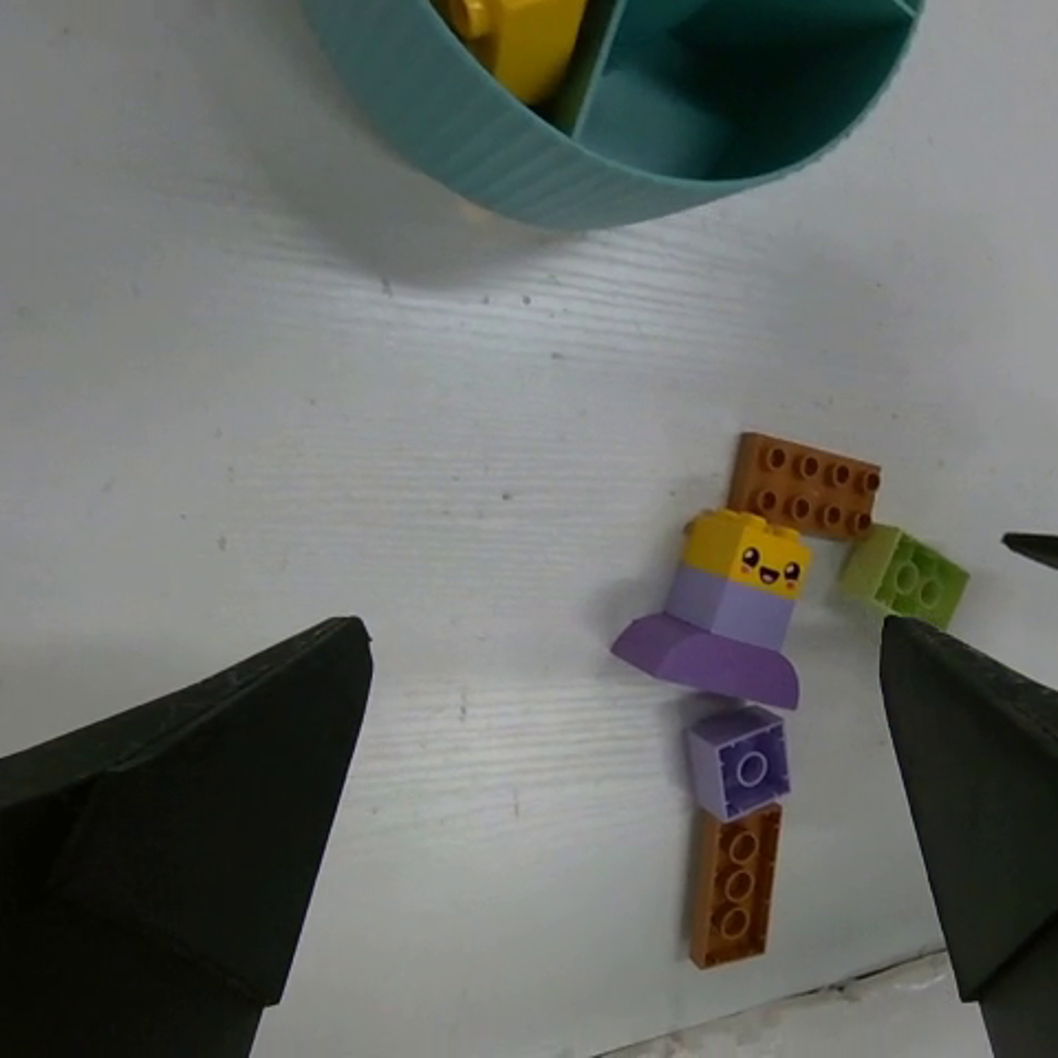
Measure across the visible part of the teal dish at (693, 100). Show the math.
True span ≈ 12.3 cm
Edge pixels: (369, 114), (862, 114)
Span in the image = 862 - 369 = 493 px
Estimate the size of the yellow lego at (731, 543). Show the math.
True span ≈ 4.4 cm
Edge pixels: (688, 530), (806, 567)
Span in the image = sqrt((806 - 688)^2 + (567 - 530)^2) = 124 px
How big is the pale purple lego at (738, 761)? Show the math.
True span ≈ 3.9 cm
Edge pixels: (731, 709), (745, 814)
Span in the image = sqrt((745 - 731)^2 + (814 - 709)^2) = 106 px
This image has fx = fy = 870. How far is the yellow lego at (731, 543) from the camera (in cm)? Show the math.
Depth = focal length * true span / span in the image = 870 * 4.4 / 124 = 30.9 cm
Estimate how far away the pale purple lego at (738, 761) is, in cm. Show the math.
Depth = focal length * true span / span in the image = 870 * 3.9 / 106 = 32.0 cm
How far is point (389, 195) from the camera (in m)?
0.250
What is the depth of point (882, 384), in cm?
35.1
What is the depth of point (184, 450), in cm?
23.5
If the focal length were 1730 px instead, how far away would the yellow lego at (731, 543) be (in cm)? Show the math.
Depth = focal length * true span / span in the image = 1730 * 4.4 / 124 = 61.4 cm
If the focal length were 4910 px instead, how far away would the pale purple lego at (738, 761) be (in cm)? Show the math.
Depth = focal length * true span / span in the image = 4910 * 3.9 / 106 = 180.7 cm
